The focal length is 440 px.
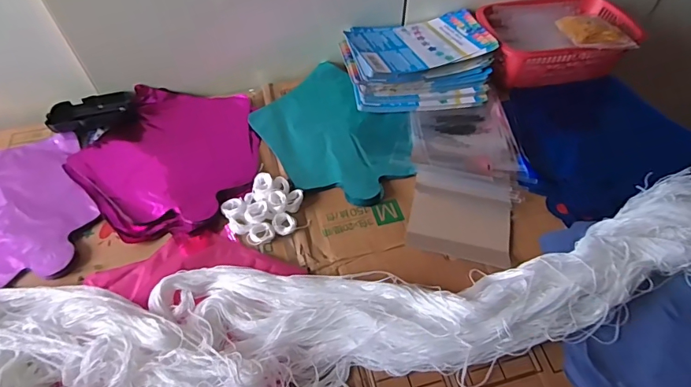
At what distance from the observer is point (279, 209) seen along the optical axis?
0.524 meters

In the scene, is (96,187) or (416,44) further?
(416,44)

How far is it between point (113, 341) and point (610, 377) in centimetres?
47.2

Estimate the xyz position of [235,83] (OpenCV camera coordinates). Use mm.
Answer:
(-176, -177, 708)

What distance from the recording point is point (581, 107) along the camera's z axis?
2.140ft

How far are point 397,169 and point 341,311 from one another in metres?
0.207

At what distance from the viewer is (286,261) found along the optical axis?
0.495 m

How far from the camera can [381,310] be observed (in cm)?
44.2

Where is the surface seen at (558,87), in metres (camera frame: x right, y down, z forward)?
(0.324, -0.161, 0.672)

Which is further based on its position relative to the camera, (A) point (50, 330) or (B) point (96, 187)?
(B) point (96, 187)

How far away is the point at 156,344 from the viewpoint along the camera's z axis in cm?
40.3

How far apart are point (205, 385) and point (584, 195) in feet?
1.573

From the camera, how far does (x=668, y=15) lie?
1.116m

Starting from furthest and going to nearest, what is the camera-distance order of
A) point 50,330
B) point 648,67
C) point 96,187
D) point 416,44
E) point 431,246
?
1. point 648,67
2. point 416,44
3. point 96,187
4. point 431,246
5. point 50,330

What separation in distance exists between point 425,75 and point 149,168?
15.71 inches

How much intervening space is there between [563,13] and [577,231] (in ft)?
1.333

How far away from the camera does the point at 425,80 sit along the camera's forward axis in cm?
63.0

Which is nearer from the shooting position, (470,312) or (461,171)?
(470,312)

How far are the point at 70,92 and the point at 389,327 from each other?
1.854ft

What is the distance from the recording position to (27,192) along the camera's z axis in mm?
564

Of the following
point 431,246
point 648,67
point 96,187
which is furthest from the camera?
point 648,67

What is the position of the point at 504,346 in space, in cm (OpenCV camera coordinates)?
(15.6, 15.1, 43.5)

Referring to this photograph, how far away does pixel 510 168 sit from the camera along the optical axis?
1.861 feet
